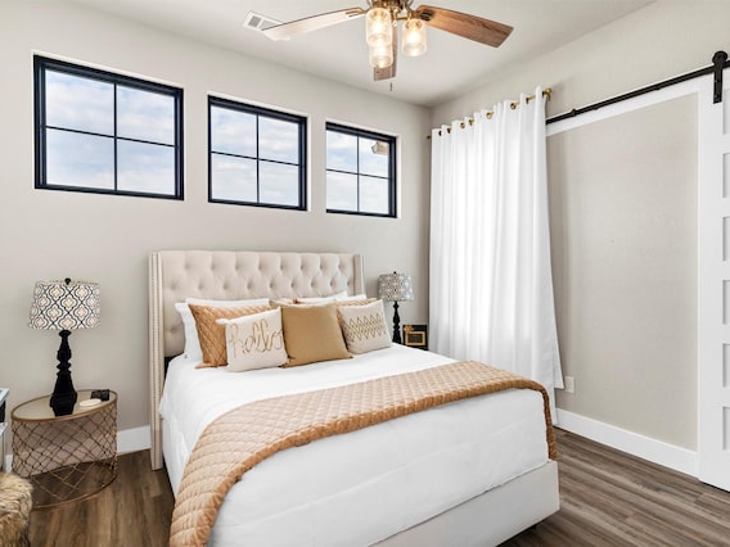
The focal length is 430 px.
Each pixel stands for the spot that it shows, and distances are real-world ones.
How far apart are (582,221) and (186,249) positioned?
2.90 meters

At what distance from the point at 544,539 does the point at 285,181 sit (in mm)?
3031

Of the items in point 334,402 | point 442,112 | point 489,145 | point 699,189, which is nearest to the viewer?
point 334,402

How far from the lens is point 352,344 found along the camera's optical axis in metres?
2.84

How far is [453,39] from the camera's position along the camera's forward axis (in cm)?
308

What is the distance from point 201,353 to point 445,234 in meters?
2.46

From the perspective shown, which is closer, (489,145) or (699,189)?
(699,189)

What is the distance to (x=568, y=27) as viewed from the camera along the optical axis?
291 centimetres

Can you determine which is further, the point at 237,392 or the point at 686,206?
the point at 686,206

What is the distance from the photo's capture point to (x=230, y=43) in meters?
3.15

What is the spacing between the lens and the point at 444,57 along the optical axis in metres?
3.34

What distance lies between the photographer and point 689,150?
250 centimetres

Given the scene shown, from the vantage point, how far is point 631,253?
2797 mm

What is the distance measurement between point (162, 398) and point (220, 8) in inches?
98.7

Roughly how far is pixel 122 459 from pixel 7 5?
2839 millimetres

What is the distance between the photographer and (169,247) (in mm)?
3048

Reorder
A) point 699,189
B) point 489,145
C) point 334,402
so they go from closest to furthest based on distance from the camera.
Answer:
point 334,402
point 699,189
point 489,145

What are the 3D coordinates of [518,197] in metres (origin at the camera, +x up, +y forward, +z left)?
(0.61, 3.36, -1.23)

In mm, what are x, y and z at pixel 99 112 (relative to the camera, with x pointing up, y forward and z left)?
(1080, 2904, 1775)

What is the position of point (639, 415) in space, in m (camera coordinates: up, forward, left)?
(-0.94, 2.75, -1.81)

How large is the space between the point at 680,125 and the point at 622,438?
6.73ft

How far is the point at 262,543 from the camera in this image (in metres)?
1.25

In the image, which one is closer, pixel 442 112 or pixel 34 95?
pixel 34 95
